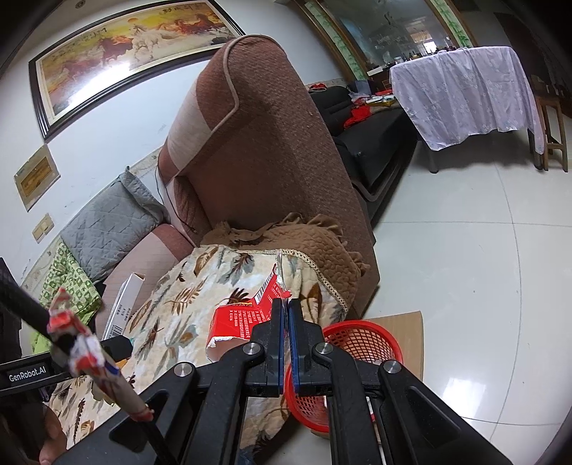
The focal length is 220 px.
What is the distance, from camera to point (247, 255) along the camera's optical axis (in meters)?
0.56

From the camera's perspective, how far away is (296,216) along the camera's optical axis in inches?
21.58

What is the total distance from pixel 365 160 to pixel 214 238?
0.76 metres

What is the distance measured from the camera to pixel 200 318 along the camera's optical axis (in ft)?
1.45

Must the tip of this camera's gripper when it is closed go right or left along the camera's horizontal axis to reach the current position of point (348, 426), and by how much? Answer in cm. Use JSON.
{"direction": "right", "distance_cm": 1.7}

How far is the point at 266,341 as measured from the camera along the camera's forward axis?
0.282 feet

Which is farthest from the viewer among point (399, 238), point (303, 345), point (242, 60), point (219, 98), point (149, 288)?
point (399, 238)

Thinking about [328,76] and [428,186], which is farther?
[328,76]

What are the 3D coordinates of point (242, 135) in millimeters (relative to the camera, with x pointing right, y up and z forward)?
(-104, 294, 519)

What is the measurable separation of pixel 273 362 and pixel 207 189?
91.7 cm

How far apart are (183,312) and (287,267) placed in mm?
311

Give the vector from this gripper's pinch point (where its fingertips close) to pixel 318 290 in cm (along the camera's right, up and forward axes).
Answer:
(7.5, -5.4, 32.0)

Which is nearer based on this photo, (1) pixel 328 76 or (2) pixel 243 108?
(2) pixel 243 108

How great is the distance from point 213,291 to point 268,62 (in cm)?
58.3

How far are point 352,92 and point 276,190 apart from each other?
7.268ft

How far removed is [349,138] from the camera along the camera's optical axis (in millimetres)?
1165

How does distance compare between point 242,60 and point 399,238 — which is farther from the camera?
point 399,238

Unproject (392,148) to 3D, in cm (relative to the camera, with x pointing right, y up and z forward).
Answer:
(68.5, 61.1, 114.1)

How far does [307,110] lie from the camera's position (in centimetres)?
47.9

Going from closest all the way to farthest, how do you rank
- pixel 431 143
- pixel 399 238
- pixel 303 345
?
1. pixel 303 345
2. pixel 399 238
3. pixel 431 143

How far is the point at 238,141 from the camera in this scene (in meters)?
0.54

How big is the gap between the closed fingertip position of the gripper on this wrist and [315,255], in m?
0.34

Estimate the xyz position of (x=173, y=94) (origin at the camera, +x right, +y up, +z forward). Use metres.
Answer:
(-0.757, 1.057, 1.108)

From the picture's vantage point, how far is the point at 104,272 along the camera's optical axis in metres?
0.80

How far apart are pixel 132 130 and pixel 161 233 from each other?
73.4cm

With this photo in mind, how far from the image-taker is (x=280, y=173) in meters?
0.52

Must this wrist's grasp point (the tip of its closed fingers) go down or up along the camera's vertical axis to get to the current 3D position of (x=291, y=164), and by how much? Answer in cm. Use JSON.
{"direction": "up", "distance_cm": 22.7}
